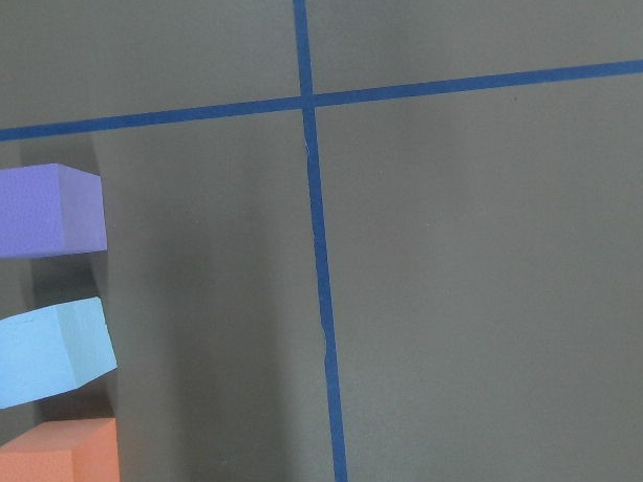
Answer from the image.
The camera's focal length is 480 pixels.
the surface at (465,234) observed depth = 38.2 centimetres
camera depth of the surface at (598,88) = 37.8 centimetres
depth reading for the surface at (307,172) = 38.9 centimetres
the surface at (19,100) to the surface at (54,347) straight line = 21.3 centimetres
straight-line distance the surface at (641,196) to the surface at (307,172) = 26.3 centimetres
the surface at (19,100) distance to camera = 40.2 centimetres
